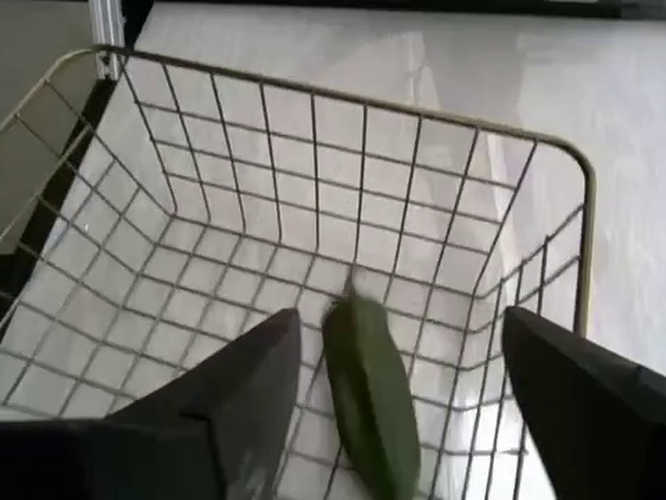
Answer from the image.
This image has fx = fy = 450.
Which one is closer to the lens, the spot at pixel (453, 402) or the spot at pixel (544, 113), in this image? the spot at pixel (453, 402)
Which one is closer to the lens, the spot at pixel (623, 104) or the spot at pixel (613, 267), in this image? the spot at pixel (613, 267)
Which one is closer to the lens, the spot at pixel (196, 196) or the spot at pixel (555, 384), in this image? the spot at pixel (555, 384)
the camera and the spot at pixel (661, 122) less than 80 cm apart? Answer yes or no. yes
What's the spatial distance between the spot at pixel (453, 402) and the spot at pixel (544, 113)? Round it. 26 cm
